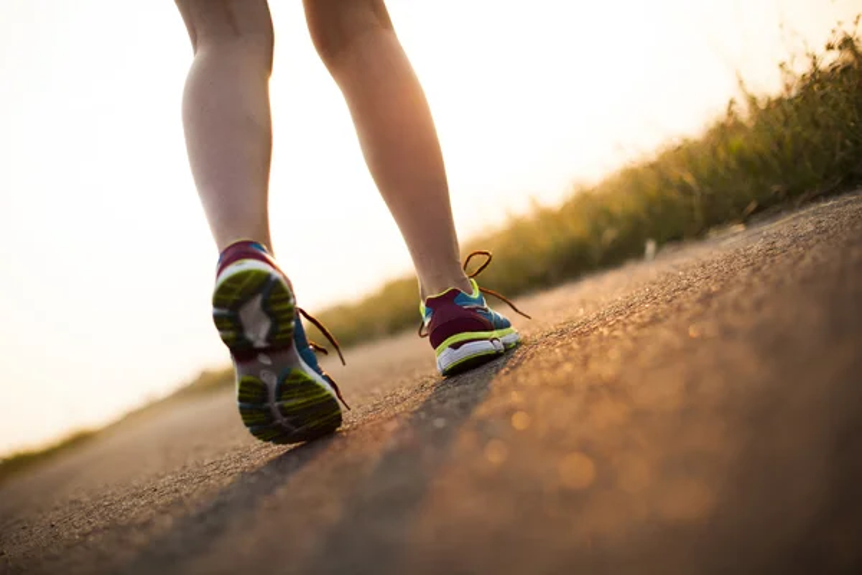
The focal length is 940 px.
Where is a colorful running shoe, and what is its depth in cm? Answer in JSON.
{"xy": [272, 350], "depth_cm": 94.7}
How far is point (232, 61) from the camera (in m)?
1.05
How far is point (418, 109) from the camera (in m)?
1.21
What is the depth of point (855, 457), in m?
0.60
